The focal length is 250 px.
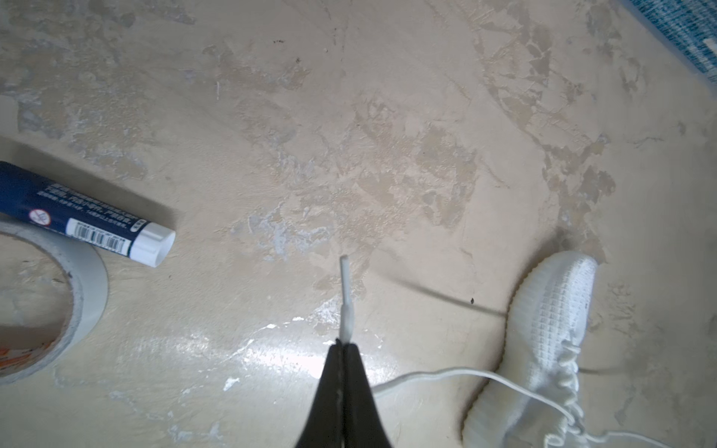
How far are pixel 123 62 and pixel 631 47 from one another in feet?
1.715

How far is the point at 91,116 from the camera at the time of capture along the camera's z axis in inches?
6.47

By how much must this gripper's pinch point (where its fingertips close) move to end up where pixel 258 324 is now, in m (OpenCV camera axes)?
(-0.069, 0.031, 0.110)

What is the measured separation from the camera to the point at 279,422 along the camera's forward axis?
0.216m

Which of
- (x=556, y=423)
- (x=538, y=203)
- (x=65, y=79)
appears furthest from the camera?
(x=538, y=203)

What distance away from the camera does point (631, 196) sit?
0.325m

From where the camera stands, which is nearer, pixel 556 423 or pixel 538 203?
pixel 556 423

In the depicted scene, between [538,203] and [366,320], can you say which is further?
[538,203]

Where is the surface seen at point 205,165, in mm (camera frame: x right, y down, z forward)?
(-102, -35, 185)

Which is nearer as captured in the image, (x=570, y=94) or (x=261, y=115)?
(x=261, y=115)

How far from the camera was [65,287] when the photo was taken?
167 mm

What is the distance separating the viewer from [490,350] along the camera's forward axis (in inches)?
10.91

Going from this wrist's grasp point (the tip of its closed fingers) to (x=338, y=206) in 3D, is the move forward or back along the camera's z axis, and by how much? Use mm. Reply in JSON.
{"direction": "forward", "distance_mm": 121}

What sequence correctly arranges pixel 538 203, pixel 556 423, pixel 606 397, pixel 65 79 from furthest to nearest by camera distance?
pixel 606 397
pixel 538 203
pixel 556 423
pixel 65 79

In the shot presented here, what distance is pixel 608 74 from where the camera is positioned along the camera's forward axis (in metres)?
0.295

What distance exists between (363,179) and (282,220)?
0.076 m

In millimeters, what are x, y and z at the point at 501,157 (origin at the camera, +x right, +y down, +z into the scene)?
(164, -58, 260)

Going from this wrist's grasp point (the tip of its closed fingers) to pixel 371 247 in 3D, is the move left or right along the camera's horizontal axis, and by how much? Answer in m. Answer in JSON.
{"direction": "right", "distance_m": 0.025}

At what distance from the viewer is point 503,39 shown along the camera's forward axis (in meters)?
0.250

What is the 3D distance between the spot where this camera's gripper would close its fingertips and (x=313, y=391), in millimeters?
162

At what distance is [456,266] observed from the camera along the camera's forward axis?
25.5 centimetres

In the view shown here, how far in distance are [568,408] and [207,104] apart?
39.4cm

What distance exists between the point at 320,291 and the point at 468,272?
15.6cm

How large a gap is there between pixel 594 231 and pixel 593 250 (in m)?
0.022

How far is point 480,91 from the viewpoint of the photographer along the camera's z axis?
247mm

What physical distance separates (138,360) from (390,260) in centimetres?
20.9

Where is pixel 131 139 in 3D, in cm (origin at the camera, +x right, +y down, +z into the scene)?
(-14.5, -4.9, 17.1)
